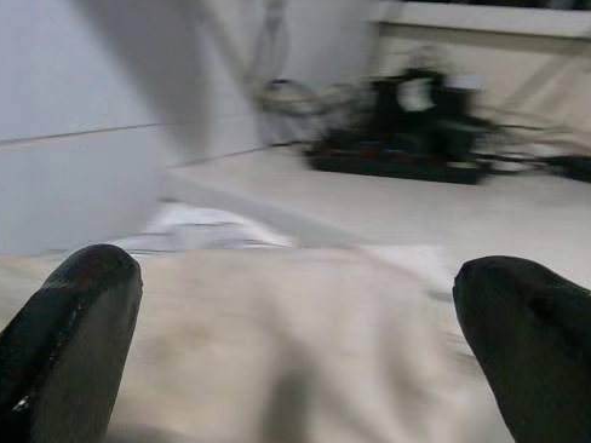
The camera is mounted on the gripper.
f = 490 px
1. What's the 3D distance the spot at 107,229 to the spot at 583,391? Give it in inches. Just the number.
19.1
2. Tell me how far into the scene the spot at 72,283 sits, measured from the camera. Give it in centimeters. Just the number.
7.6
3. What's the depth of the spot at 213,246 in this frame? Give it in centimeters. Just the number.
28.4
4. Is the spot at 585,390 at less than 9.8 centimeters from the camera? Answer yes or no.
Yes.
